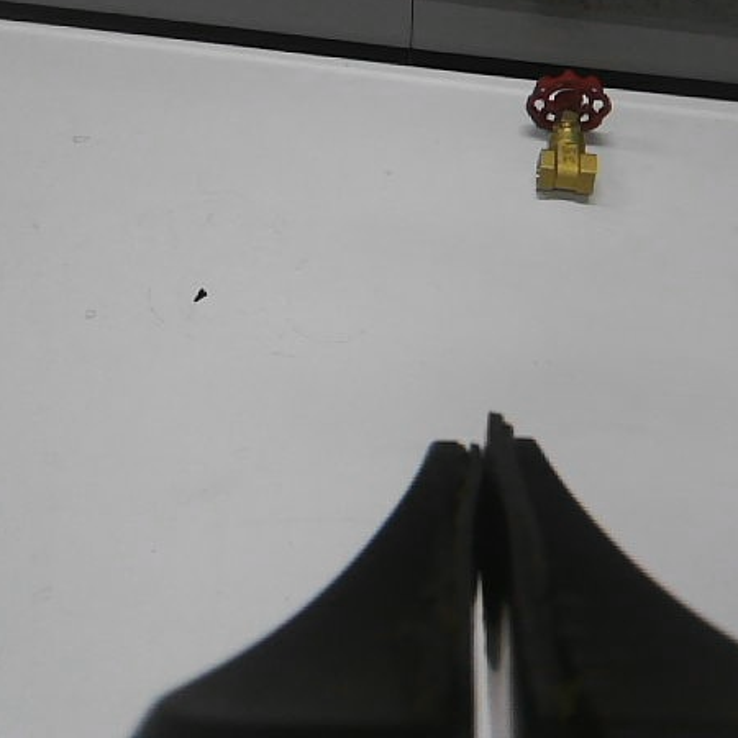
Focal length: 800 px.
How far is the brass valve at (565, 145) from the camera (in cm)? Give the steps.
Physical size ~ 7.1 cm
Edge pixels: (562, 189), (571, 71)
Apparent size = sqrt((571 - 562)**2 + (189 - 71)**2) = 118 px
Depth = focal length * physical size / apparent size = 800 * 7.1 / 118 = 48.1 cm
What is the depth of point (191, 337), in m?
0.392
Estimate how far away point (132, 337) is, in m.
0.388
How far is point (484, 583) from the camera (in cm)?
11.5
